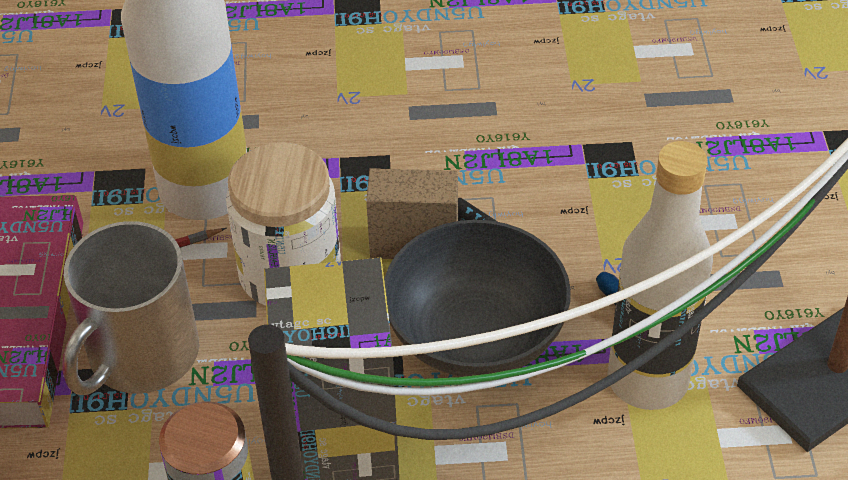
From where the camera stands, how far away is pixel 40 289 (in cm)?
116.6

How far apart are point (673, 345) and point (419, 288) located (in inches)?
8.29

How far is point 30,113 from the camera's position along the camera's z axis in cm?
133.5

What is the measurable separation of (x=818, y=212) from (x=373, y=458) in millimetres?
452

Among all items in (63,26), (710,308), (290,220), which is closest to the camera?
(710,308)

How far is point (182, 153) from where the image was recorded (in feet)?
3.92

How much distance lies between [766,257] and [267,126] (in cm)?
52.5

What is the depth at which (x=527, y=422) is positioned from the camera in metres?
0.87

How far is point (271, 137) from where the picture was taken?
1.31 meters

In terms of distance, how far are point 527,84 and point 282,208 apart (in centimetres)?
32.3

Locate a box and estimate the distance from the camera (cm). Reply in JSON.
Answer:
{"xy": [338, 321], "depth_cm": 93.4}

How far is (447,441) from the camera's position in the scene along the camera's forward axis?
1.11 m

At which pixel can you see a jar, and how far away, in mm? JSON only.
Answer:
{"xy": [280, 212], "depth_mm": 1109}

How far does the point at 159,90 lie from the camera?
114.6cm

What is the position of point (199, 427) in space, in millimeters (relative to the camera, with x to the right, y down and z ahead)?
(-138, 115, 962)

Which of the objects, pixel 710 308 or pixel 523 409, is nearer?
pixel 710 308

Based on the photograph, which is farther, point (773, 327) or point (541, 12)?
point (541, 12)

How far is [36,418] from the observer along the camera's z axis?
3.672 feet

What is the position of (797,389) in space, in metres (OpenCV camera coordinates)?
(0.267, 0.107, 1.117)
